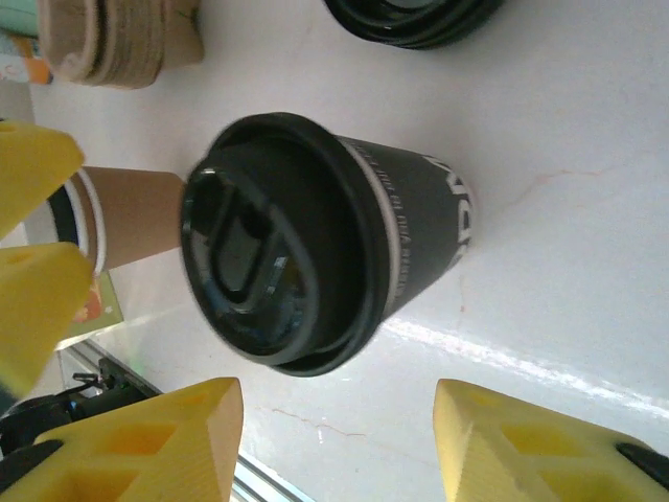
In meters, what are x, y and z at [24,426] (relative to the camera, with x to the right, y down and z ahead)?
(-0.313, 0.178, 0.414)

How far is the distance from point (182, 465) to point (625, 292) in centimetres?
18.0

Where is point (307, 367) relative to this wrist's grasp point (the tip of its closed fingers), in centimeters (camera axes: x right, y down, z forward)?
(-1.0, 0.5, 4.3)

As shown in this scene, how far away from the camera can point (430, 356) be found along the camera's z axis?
9.23 inches

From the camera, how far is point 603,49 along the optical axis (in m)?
0.16

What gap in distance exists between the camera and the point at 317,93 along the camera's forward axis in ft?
0.83

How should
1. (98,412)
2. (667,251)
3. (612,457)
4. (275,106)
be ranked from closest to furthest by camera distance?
1. (612,457)
2. (667,251)
3. (275,106)
4. (98,412)

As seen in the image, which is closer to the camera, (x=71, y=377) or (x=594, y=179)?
(x=594, y=179)

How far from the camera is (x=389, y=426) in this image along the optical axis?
0.863 ft

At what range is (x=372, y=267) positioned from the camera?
0.12m

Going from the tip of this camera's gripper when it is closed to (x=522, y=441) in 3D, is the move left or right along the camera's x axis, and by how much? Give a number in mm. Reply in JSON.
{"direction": "right", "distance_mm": 32}

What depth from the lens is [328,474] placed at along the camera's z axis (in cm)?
31.1

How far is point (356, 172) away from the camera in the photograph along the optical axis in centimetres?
11.6

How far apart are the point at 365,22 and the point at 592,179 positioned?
0.12 m

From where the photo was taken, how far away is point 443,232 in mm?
160

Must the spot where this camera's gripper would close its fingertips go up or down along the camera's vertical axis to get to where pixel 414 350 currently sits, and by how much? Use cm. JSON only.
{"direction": "down", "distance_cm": 2.5}

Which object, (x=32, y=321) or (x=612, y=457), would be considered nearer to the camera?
(x=612, y=457)

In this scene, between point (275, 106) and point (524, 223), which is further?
point (275, 106)

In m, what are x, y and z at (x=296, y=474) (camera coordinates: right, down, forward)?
(-0.030, 0.184, 0.337)

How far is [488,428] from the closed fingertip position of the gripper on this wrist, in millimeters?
36

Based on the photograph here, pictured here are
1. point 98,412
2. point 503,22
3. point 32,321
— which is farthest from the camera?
point 98,412

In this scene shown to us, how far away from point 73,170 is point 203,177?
0.356ft

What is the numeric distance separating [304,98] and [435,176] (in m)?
0.13

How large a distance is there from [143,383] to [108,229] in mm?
302

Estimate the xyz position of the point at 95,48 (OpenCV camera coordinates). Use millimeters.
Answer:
(-144, -123, 248)

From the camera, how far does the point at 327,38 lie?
0.24 m

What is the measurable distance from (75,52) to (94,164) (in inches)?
9.51
